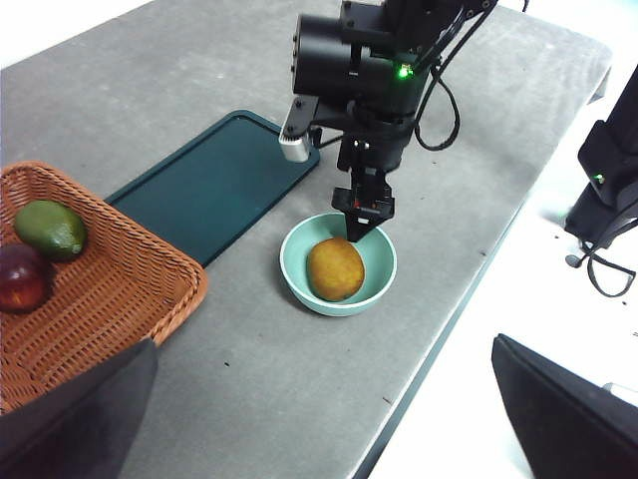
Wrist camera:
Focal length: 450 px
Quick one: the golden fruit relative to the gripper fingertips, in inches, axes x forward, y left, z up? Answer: 13.7, -0.3, 0.0
